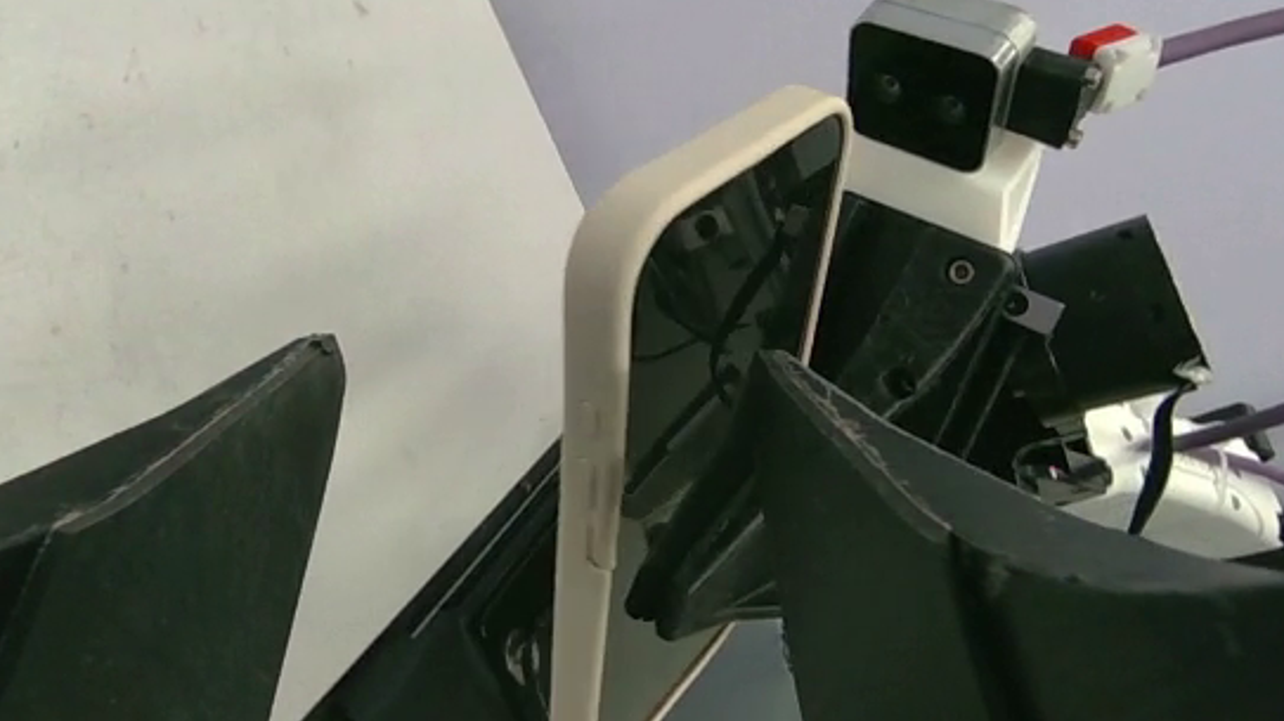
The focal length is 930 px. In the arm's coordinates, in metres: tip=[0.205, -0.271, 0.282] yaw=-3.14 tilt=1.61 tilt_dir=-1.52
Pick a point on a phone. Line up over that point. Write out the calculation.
Phone: pixel (701, 258)
Where the gripper would land: (540, 365)
Offset right in the picture ≈ 0.005 m
Offset up in the picture ≈ 0.012 m
Picture right, in the arm's axes = (cos(yaw), sin(yaw)) = (cos(-3.14), sin(-3.14)) = (-1.000, -0.002)
Picture up, in the arm's axes = (-sin(yaw), cos(yaw)) = (0.002, -1.000)
Move = offset right * picture right + offset up * picture up = 0.005 * (-1.000, -0.002) + 0.012 * (0.002, -1.000) = (-0.005, -0.012) m
Target = tip + move = (0.205, -0.271) + (-0.005, -0.012) = (0.200, -0.283) m
Length of the move = sqrt((-0.005)^2 + (-0.012)^2) = 0.013 m
Lined up already (within 0.02 m)? 0.013 < 0.02, so yes
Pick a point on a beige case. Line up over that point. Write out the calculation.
Beige case: pixel (627, 223)
Where the gripper would land: (540, 365)
Offset right in the picture ≈ -0.016 m (as if seen from straight overhead; perspective puts the point's pixel right of the landing spot)
Offset up in the picture ≈ 0.003 m
Picture right, in the arm's axes = (cos(yaw), sin(yaw)) = (cos(-3.14), sin(-3.14)) = (-1.000, -0.002)
Picture up, in the arm's axes = (-sin(yaw), cos(yaw)) = (0.002, -1.000)
Move = offset right * picture right + offset up * picture up = -0.016 * (-1.000, -0.002) + 0.003 * (0.002, -1.000) = (0.016, -0.003) m
Target = tip + move = (0.205, -0.271) + (0.016, -0.003) = (0.221, -0.274) m
Length of the move = sqrt(0.016^2 + (-0.003)^2) = 0.016 m
Lined up already (within 0.02 m)? 0.016 < 0.02, so yes
